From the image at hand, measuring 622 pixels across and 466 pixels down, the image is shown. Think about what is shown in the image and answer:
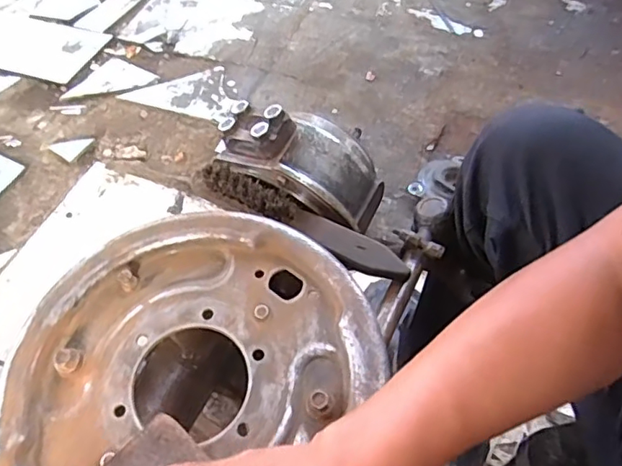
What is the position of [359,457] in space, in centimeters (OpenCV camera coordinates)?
(2.8, 13.1, 31.9)

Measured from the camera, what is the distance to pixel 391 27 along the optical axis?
1.248 meters

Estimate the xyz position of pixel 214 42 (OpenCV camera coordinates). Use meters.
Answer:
(-0.225, -0.444, 1.245)

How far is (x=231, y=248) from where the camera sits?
483 mm

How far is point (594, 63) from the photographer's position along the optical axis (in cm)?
117.3

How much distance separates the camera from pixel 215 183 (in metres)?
0.526

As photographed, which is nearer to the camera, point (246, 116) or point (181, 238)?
point (181, 238)

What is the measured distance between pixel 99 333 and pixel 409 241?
0.951ft

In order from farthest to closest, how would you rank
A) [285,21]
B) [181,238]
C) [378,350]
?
[285,21], [181,238], [378,350]

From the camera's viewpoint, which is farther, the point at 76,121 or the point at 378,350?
the point at 76,121

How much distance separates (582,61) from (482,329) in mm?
1069

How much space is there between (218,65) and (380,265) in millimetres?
851

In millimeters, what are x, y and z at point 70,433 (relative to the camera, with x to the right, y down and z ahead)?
(-183, 152, 411)

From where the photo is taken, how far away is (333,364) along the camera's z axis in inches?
16.90

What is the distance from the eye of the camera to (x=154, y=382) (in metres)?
0.455

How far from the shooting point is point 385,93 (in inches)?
44.35

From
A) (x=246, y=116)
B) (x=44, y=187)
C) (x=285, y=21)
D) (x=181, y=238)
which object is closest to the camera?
(x=181, y=238)

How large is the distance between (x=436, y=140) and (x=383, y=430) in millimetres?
805

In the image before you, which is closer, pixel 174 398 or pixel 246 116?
pixel 174 398

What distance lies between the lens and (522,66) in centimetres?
116.0

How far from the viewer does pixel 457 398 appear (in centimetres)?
31.8

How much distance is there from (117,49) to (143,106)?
214 mm

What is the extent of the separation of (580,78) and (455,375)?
1.037 meters
